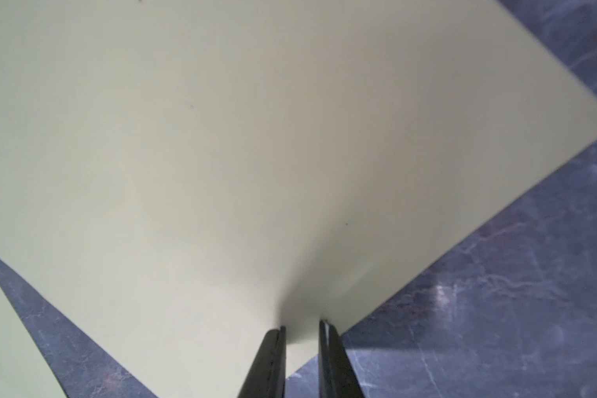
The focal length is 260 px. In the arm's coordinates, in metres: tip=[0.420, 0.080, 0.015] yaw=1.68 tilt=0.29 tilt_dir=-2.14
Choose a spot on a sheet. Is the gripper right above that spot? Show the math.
Sheet: pixel (218, 152)
Spot straight below the gripper: (303, 338)
Gap right in the picture ≈ -0.028 m
Gap up in the picture ≈ 0.065 m
Picture right, in the arm's axes = (cos(yaw), sin(yaw)) = (cos(1.68), sin(1.68)) = (-0.109, 0.994)
Picture up, in the arm's axes = (-sin(yaw), cos(yaw)) = (-0.994, -0.109)
Move = gap right · picture right + gap up · picture up = -0.028 · (-0.109, 0.994) + 0.065 · (-0.994, -0.109) = (-0.062, -0.035) m
New position = tip + move = (0.420, 0.080) + (-0.062, -0.035) = (0.358, 0.045) m
Distance to move = √((-0.062)² + (-0.035)²) = 0.071 m
Lined up (within 0.02 m)? 0.071 ≥ 0.02, so no
